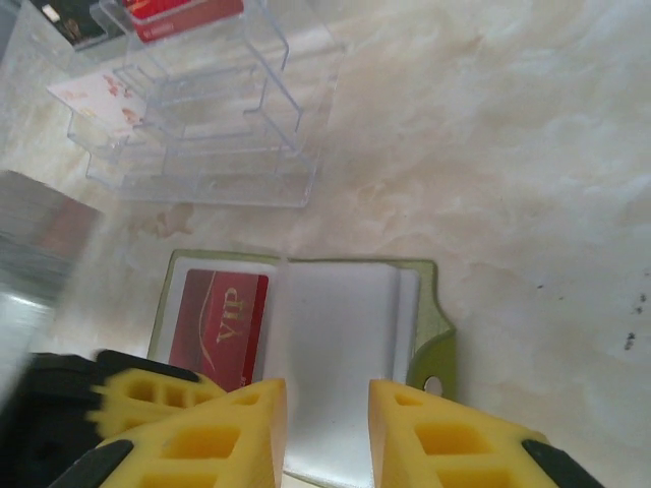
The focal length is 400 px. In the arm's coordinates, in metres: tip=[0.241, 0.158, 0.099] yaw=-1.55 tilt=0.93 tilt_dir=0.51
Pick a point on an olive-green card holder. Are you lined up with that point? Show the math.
Olive-green card holder: pixel (432, 336)
Spot straight below the gripper: (441, 393)
Error right in the picture ≈ -0.002 m
Error up in the picture ≈ 0.024 m
Picture right, in the arm's axes = (cos(yaw), sin(yaw)) = (cos(-1.55), sin(-1.55)) = (0.021, -1.000)
Picture up, in the arm's axes = (-sin(yaw), cos(yaw)) = (1.000, 0.021)
Move = error right × picture right + error up × picture up = -0.002 × (0.021, -1.000) + 0.024 × (1.000, 0.021) = (0.024, 0.003) m
Target = tip + move = (0.241, 0.158) + (0.024, 0.003) = (0.265, 0.161) m
Distance to move = √(0.024² + 0.003²) = 0.024 m
Lined up (within 0.02 m)? 0.024 ≥ 0.02, so no
